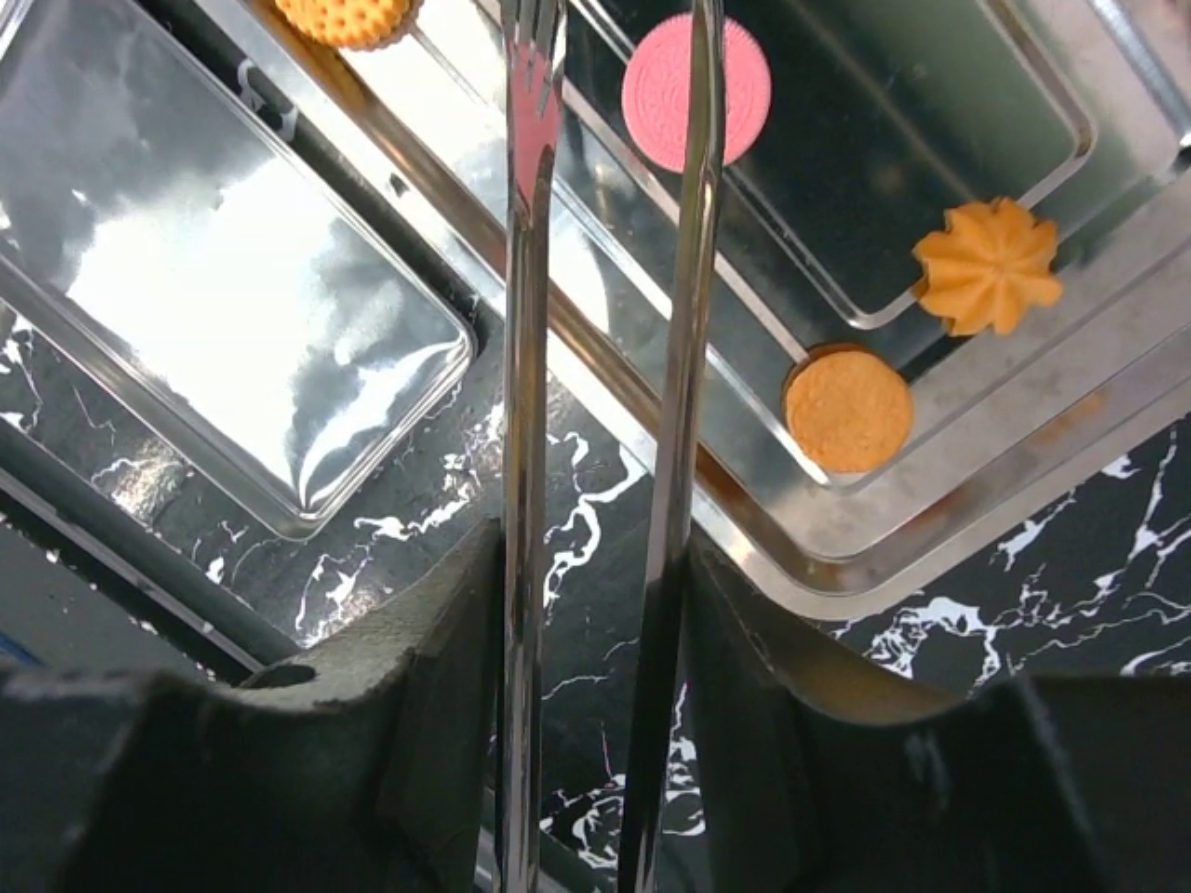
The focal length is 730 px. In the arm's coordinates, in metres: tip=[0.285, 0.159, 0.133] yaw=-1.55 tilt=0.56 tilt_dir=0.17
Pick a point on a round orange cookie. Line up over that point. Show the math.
Round orange cookie: at (849, 408)
Where the gripper would land: (630, 409)
Offset right in the picture ≈ 0.074 m
Offset up in the picture ≈ 0.001 m
Picture right, in the arm's axes = (cos(yaw), sin(yaw)) = (cos(-1.55), sin(-1.55)) = (0.021, -1.000)
Picture up, in the arm's axes = (-sin(yaw), cos(yaw)) = (1.000, 0.021)
Move = offset right × picture right + offset up × picture up = 0.074 × (0.021, -1.000) + 0.001 × (1.000, 0.021) = (0.003, -0.074) m
Goal = tip + move = (0.285, 0.159) + (0.003, -0.074) = (0.288, 0.085) m
Distance to move = √(0.003² + (-0.074)²) = 0.074 m
Lined up before moving (within 0.02 m)? 0.074 ≥ 0.02, so no
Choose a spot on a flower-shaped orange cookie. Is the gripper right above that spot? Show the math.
Flower-shaped orange cookie: at (987, 268)
Where the gripper would land: (630, 409)
Offset right in the picture ≈ 0.111 m
Offset up in the picture ≈ 0.049 m
Picture right, in the arm's axes = (cos(yaw), sin(yaw)) = (cos(-1.55), sin(-1.55)) = (0.021, -1.000)
Picture up, in the arm's axes = (-sin(yaw), cos(yaw)) = (1.000, 0.021)
Move = offset right × picture right + offset up × picture up = 0.111 × (0.021, -1.000) + 0.049 × (1.000, 0.021) = (0.051, -0.110) m
Goal = tip + move = (0.285, 0.159) + (0.051, -0.110) = (0.336, 0.049) m
Distance to move = √(0.051² + (-0.110)²) = 0.121 m
Lined up (within 0.02 m)? 0.121 ≥ 0.02, so no
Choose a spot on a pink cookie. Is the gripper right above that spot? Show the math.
Pink cookie: at (655, 93)
Where the gripper would land: (630, 409)
Offset right in the picture ≈ 0.008 m
Offset up in the picture ≈ 0.101 m
Picture right, in the arm's axes = (cos(yaw), sin(yaw)) = (cos(-1.55), sin(-1.55)) = (0.021, -1.000)
Picture up, in the arm's axes = (-sin(yaw), cos(yaw)) = (1.000, 0.021)
Move = offset right × picture right + offset up × picture up = 0.008 × (0.021, -1.000) + 0.101 × (1.000, 0.021) = (0.101, -0.006) m
Goal = tip + move = (0.285, 0.159) + (0.101, -0.006) = (0.386, 0.153) m
Distance to move = √(0.101² + (-0.006)²) = 0.101 m
Lined up (within 0.02 m)? 0.101 ≥ 0.02, so no
